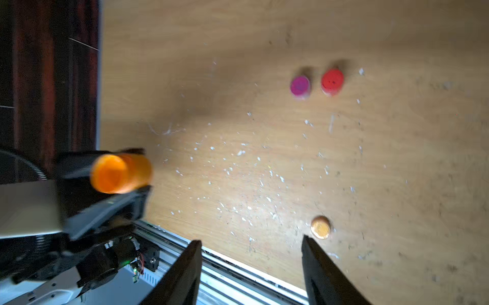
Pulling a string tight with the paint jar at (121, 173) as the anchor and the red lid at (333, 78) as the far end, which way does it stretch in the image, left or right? Right.
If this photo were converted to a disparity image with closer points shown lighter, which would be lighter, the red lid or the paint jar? The paint jar.
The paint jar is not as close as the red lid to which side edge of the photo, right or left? Right.
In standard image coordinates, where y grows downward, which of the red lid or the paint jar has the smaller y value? The red lid.
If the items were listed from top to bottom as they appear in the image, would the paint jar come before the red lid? No.
